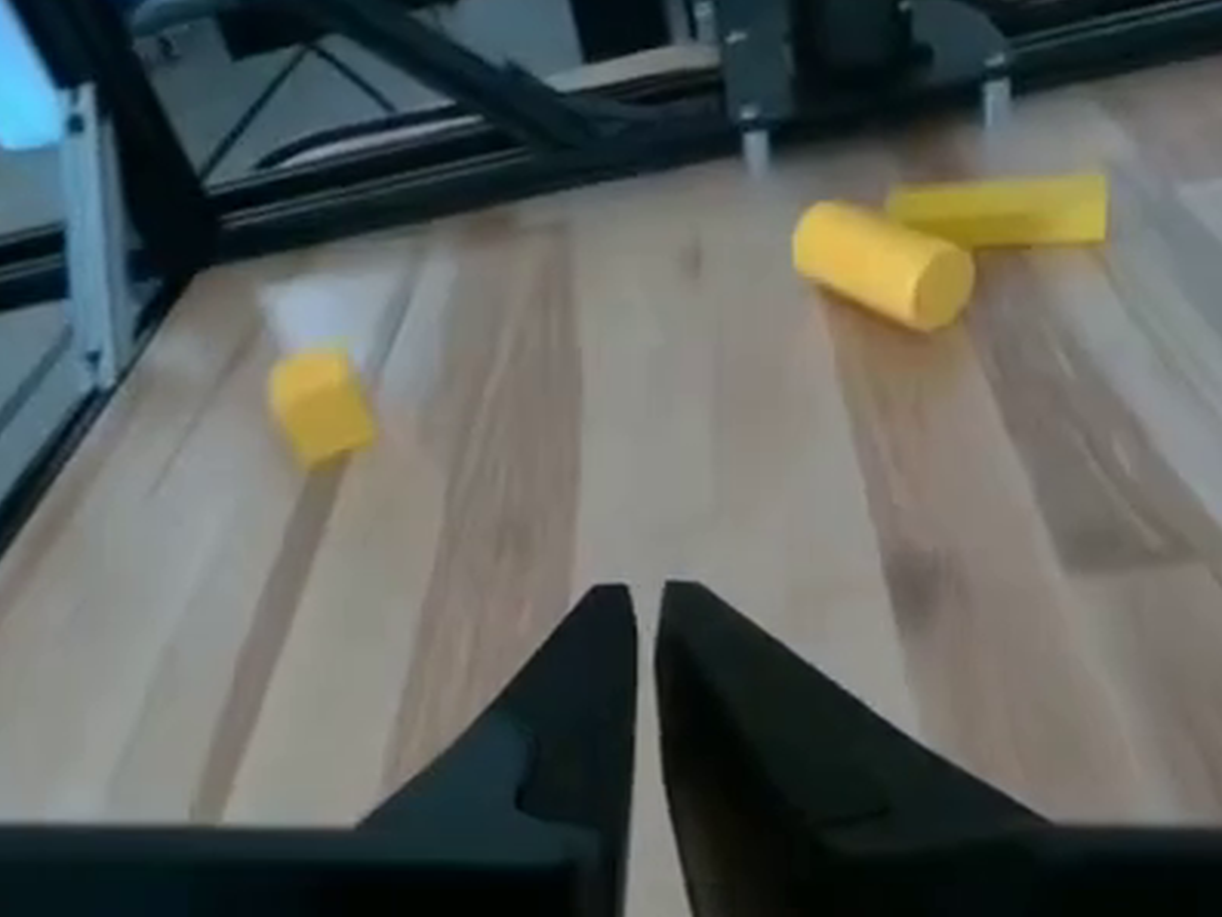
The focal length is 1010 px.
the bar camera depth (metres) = 0.364
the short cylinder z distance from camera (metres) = 0.345
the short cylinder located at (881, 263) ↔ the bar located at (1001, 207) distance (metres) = 0.059
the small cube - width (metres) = 0.036
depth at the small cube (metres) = 0.374
